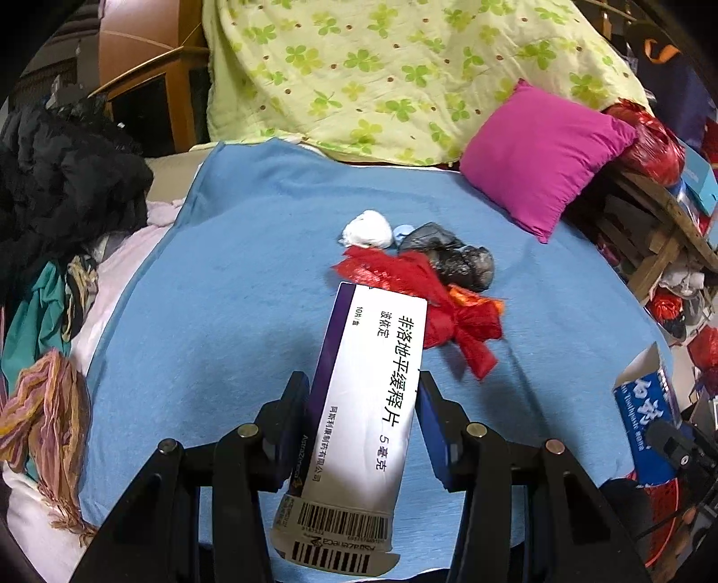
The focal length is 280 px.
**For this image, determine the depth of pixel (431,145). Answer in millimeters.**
About 761 millimeters

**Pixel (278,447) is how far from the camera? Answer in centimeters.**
About 7.1 centimeters

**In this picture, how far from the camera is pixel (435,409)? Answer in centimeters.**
About 9.0 centimeters

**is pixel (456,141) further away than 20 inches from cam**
Yes

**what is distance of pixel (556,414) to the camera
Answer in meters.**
About 0.224 meters

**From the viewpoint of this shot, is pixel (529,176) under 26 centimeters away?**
No

